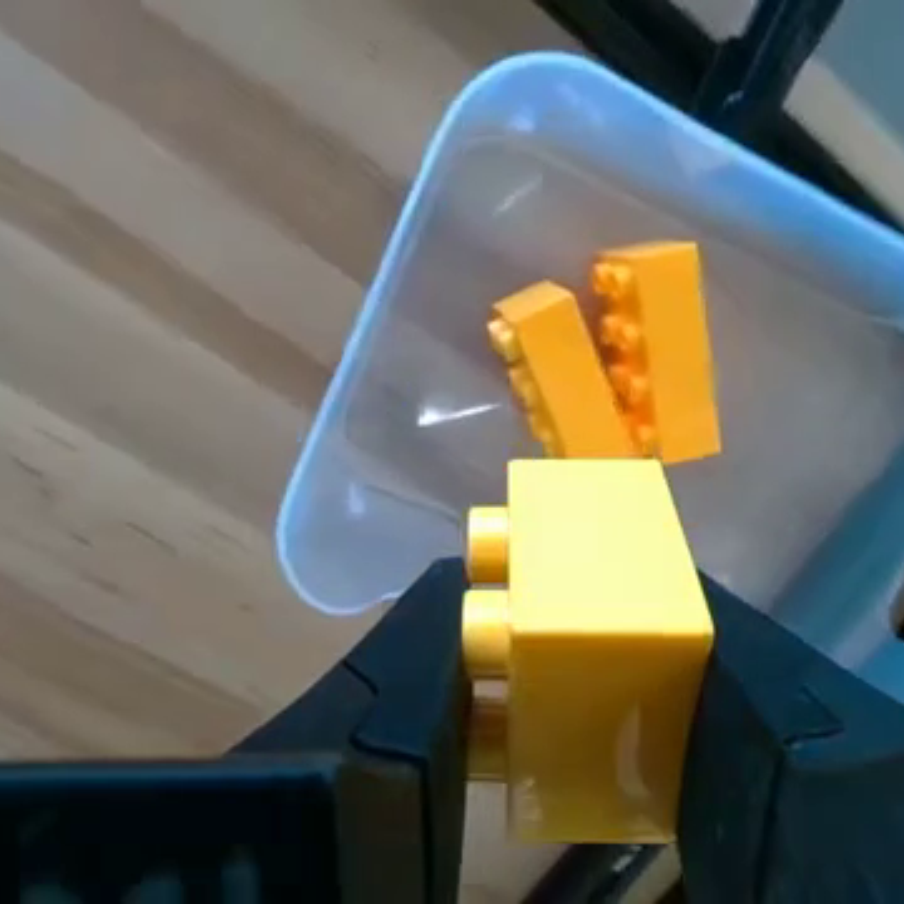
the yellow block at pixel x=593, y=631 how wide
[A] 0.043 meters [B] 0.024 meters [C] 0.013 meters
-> B
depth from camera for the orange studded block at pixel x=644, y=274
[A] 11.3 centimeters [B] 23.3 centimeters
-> B
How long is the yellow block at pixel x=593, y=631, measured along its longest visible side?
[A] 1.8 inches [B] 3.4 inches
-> A
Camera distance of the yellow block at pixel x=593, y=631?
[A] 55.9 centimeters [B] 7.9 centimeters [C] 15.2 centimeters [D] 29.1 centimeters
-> B
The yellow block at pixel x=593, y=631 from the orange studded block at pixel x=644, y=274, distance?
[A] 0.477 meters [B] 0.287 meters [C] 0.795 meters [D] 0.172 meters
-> D
